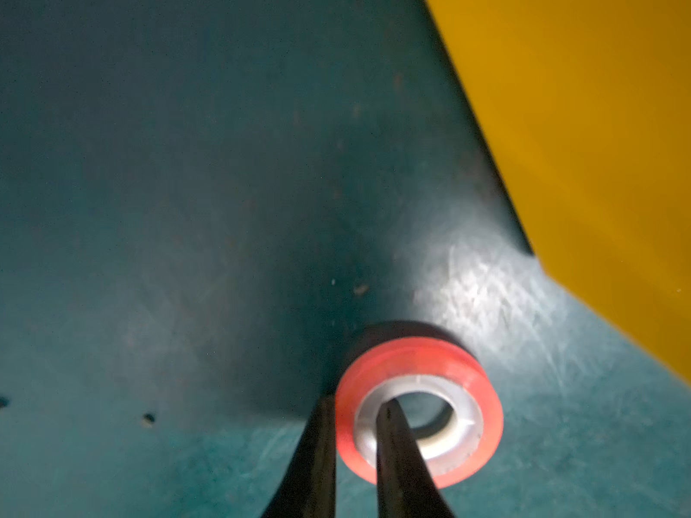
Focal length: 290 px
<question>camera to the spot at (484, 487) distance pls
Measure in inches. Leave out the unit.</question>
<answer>4.1</answer>
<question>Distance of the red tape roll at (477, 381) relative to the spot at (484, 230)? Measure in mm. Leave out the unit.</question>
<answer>41</answer>
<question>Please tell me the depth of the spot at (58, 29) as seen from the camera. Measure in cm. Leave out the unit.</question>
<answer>6.3</answer>
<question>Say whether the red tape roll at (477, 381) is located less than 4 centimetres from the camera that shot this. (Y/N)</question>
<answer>N.</answer>
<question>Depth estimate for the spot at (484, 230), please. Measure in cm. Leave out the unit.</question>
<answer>7.3</answer>
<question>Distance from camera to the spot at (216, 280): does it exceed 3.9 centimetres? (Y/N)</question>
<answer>Y.</answer>
